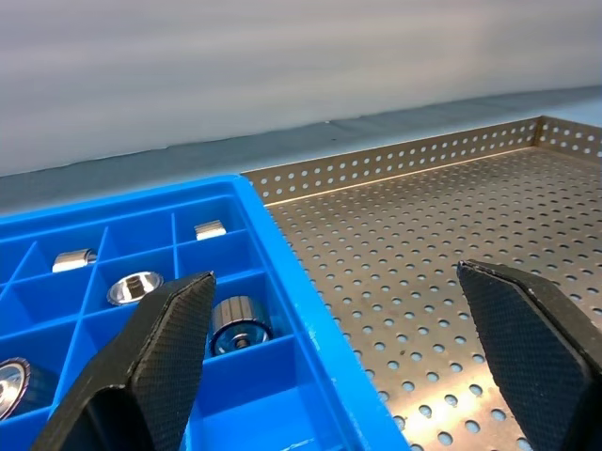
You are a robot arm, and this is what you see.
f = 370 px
Query: Please compute the straight-line distance between pixel (588,293) and pixel (95,218). (in cm)
Result: 34.8
Query: How far do you reckon pixel (324,247) is from pixel (166,425)? (in cm)
Result: 26.0
Query: Going by depth from the camera, is pixel (508,375) the nearer one relative to pixel (522,177)? Reply YES or NO.
Result: YES.
Query: Work out how far pixel (436,339) is from the camera's viewpoint. (in cm)
Result: 23.2
Query: Say whether pixel (588,293) is located less than 58 centimeters from the camera that shot this. Reply YES or NO.
Result: YES.
Query: What is the true 3D distance from pixel (508,375) to pixel (522,177)? (in cm)
Result: 40.5
Query: Can you tell me whether pixel (95,218) or pixel (166,425) is closer to the camera?
Result: pixel (166,425)
